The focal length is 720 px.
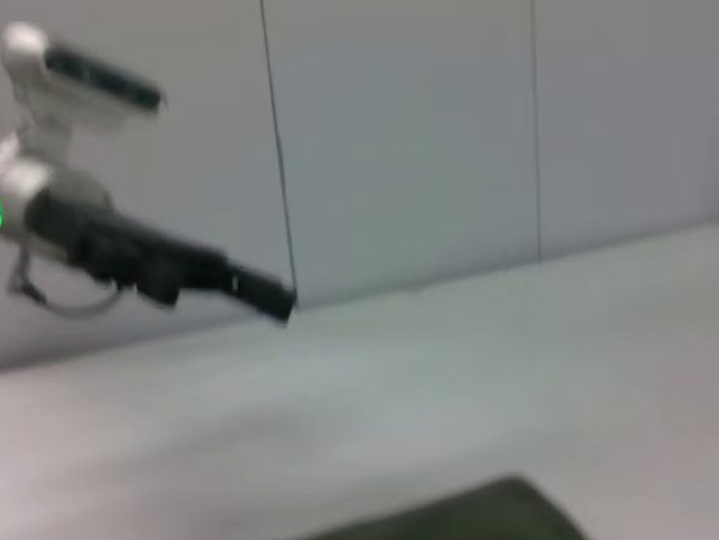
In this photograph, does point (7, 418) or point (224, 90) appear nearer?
point (7, 418)

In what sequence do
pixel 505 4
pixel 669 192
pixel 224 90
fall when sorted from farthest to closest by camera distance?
pixel 669 192 > pixel 505 4 > pixel 224 90

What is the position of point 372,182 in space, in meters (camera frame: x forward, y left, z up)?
(0.936, -0.017, 0.114)

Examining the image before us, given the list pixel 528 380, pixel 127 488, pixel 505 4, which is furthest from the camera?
pixel 505 4

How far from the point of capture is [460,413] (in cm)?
53.9

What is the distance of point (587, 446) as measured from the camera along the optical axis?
1.542ft

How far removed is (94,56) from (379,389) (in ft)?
1.58

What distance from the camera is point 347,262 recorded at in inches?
36.96

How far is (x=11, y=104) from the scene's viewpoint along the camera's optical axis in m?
0.76

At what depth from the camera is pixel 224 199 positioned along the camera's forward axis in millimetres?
862

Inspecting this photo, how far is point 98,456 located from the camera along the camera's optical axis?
1.742ft

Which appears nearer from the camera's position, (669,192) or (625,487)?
(625,487)

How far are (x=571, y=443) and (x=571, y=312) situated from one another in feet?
1.01

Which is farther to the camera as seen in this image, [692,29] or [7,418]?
[692,29]

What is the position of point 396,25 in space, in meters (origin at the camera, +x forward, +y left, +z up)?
(0.912, -0.046, 0.308)

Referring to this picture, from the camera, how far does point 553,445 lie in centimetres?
47.4

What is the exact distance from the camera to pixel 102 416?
60.2cm

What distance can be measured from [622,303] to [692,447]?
0.34 metres

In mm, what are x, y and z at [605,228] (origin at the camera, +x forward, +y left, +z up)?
(1106, -376, 63)

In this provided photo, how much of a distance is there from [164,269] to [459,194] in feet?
2.10

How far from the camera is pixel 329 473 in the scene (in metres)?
0.47

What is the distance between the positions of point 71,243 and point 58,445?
0.718 ft

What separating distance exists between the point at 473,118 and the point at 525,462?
0.62 m
